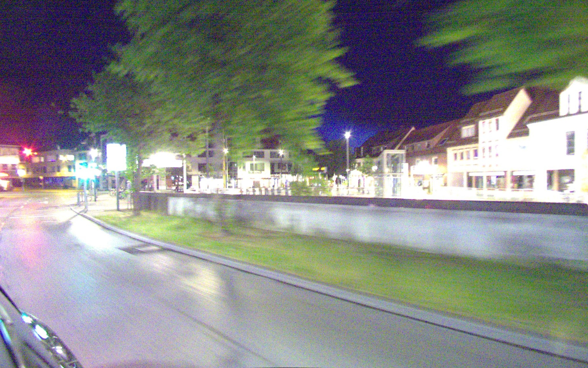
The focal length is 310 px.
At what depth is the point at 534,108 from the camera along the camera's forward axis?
31747 millimetres

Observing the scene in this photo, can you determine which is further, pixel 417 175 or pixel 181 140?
pixel 417 175

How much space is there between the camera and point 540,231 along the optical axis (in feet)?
16.4

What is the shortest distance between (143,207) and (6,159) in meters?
77.5

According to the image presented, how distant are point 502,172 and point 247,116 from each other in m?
41.9

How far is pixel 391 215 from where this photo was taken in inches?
261

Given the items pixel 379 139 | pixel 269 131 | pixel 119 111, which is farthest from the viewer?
pixel 379 139

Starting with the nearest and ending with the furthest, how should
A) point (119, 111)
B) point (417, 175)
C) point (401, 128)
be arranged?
point (119, 111)
point (417, 175)
point (401, 128)

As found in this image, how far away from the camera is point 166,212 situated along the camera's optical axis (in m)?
12.5

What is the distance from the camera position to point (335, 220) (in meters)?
7.56

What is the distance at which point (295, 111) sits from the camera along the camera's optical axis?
7.59m

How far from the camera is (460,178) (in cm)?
4202

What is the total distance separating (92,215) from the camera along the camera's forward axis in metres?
13.4

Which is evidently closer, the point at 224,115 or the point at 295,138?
the point at 295,138

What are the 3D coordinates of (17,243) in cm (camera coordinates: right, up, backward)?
(-673, -144, -756)

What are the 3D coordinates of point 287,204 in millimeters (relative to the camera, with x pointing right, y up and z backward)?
(-53, -587, -8619)

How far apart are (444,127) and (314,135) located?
1765 inches

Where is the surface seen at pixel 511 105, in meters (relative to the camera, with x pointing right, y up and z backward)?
(23.66, 8.05, -32.59)

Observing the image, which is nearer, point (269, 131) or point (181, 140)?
point (269, 131)

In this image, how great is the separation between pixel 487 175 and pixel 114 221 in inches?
1514

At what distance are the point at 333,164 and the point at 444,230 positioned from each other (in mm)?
49134

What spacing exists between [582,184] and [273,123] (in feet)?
98.8

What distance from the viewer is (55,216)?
13953 millimetres
